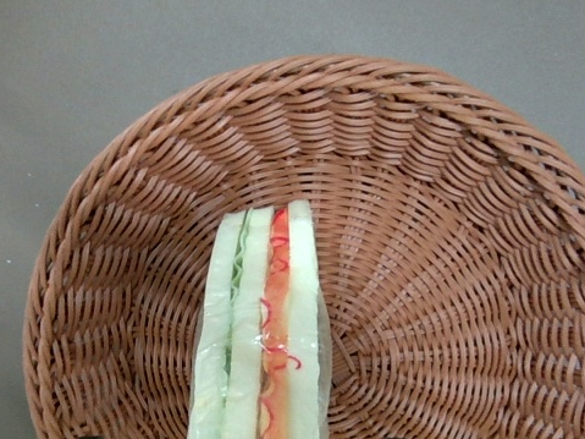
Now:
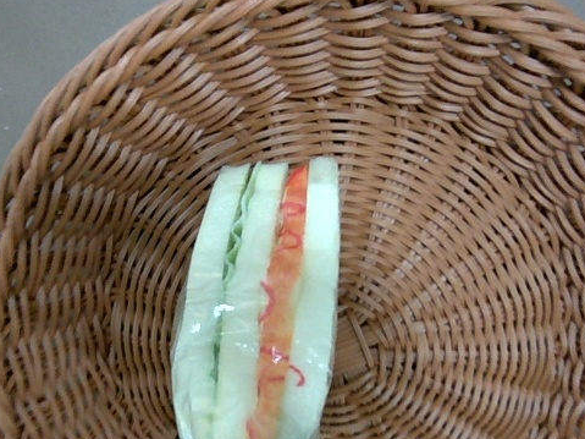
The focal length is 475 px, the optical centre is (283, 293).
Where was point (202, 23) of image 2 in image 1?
[189, 118]
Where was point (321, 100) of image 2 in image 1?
[289, 159]
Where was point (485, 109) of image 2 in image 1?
[418, 155]
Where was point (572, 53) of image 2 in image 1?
[469, 113]
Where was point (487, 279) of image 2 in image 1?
[440, 289]
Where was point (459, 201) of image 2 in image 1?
[409, 228]
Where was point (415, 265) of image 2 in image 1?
[380, 284]
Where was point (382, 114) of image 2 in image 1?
[339, 165]
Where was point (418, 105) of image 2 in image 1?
[367, 155]
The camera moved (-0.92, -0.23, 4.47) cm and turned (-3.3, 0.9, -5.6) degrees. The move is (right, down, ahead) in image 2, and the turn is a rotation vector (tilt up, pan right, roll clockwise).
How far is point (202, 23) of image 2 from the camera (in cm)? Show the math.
In image 1: (189, 118)
Lens distortion: small
Without the rotation = (189, 118) rotated by (3.3, -0.9, 5.6) degrees = (198, 77)
Disparity in y = 77 - 23 = 54 px
Pixels from centre = 77 - 293 = -216 px
Depth = (focal length * move down - pixels from centre * move ahead) / disparity = (475 * (-0.23) - (-216) * 4.47) / 54 = (-109.25 - (-965.52)) / 54 = 856.27 / 54 = 15.9 cm
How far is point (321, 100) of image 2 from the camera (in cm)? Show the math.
In image 1: (289, 159)
Lens distortion: small
Without the rotation = (289, 159) rotated by (3.3, -0.9, 5.6) degrees = (296, 130)
Disparity in y = 130 - 100 = 30 px
Pixels from centre = 130 - 293 = -163 px
Depth = (focal length * move down - pixels from centre * move ahead) / disparity = (475 * (-0.23) - (-163) * 4.47) / 30 = (-109.25 - (-728.61)) / 30 = 619.36 / 30 = 20.6 cm
